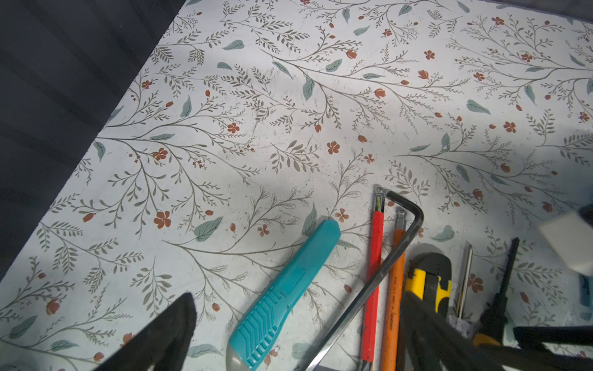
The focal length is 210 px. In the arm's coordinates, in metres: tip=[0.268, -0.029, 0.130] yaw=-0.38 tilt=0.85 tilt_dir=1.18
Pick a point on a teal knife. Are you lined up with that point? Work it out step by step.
Teal knife: at (282, 296)
Going straight down, the gripper lands at: (294, 290)
Offset right in the image ~ -0.012 m
Offset up in the image ~ -0.004 m
Image right, in the arm's axes = (cos(yaw), sin(yaw)) = (cos(-0.38), sin(-0.38)) = (0.929, -0.371)
Image up, in the arm's axes = (-sin(yaw), cos(yaw)) = (0.371, 0.929)
Move = offset right * image right + offset up * image up = -0.012 * (0.929, -0.371) + (-0.004) * (0.371, 0.929) = (-0.013, 0.001) m
Target = tip + move = (0.268, -0.029) + (-0.013, 0.001) = (0.255, -0.028) m
Length of the move = sqrt((-0.013)**2 + 0.001**2) = 0.013 m
Lined up (within 0.02 m)? 0.013 < 0.02, so yes
